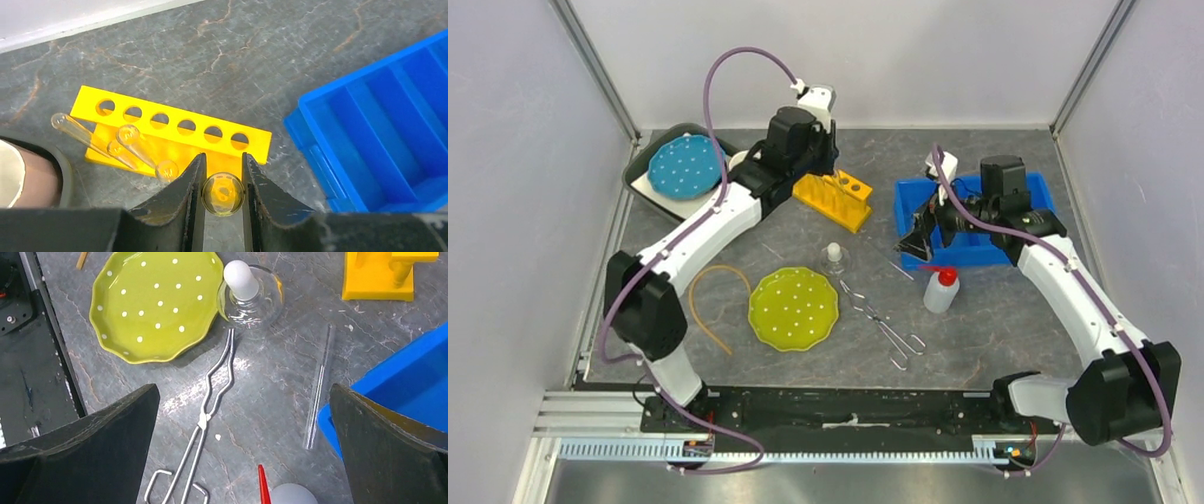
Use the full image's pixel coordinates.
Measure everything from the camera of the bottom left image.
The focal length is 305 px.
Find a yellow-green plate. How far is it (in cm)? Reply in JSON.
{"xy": [156, 293], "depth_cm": 41.8}
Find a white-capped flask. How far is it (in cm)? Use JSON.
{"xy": [249, 293], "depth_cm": 31.4}
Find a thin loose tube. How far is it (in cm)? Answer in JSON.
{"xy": [319, 386], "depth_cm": 35.0}
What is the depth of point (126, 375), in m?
0.408
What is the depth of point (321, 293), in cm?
37.6
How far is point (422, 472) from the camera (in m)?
0.072
